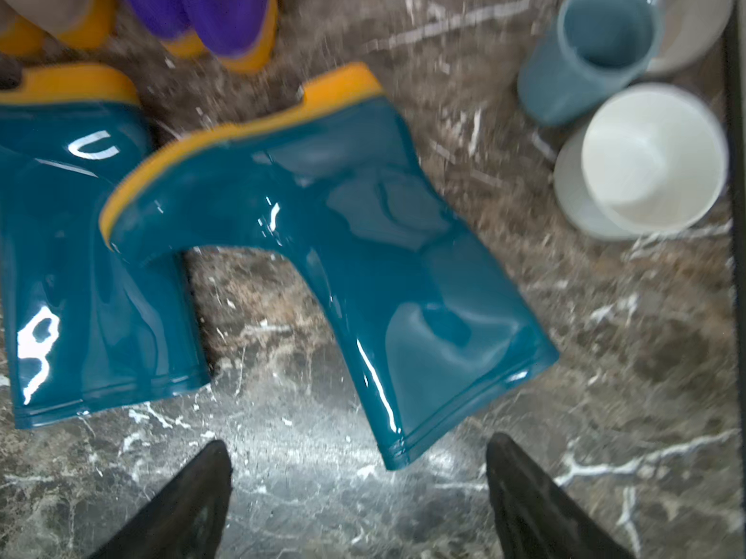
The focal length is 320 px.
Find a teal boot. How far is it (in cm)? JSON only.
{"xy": [310, 184], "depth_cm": 25.1}
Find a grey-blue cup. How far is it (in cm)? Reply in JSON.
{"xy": [597, 49], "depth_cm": 27.4}
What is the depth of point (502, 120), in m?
0.309
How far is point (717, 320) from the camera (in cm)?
28.9
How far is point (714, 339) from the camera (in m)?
0.288
